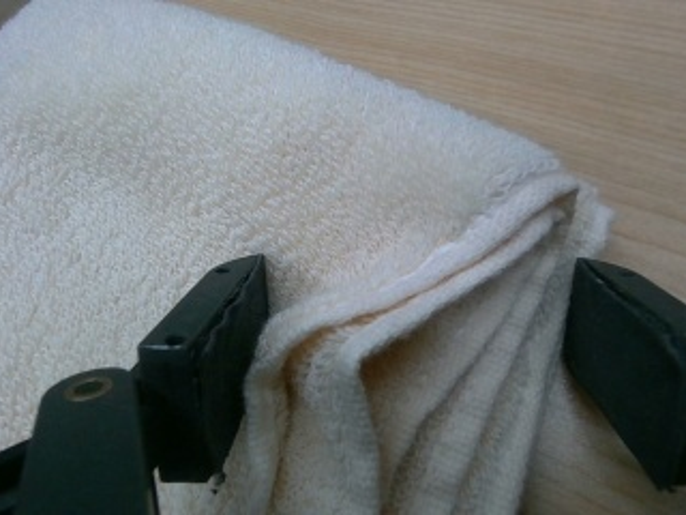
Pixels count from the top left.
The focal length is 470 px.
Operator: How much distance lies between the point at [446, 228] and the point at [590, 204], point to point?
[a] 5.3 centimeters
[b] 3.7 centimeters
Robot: a
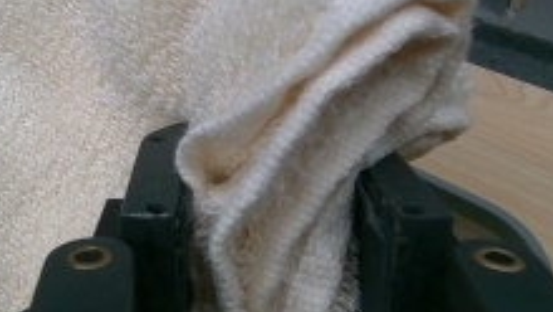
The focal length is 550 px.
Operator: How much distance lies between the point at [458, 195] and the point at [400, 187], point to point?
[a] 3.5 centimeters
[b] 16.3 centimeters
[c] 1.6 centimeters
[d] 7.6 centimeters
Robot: b
